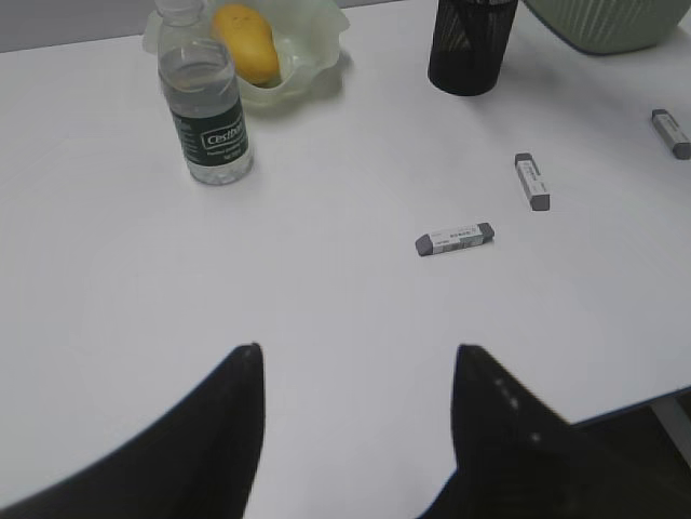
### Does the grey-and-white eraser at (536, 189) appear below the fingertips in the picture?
no

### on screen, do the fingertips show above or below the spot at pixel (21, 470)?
above

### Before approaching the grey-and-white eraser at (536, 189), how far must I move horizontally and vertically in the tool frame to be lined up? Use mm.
164 millimeters right, 55 millimeters down

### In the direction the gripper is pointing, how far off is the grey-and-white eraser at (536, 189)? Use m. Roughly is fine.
0.36 meters

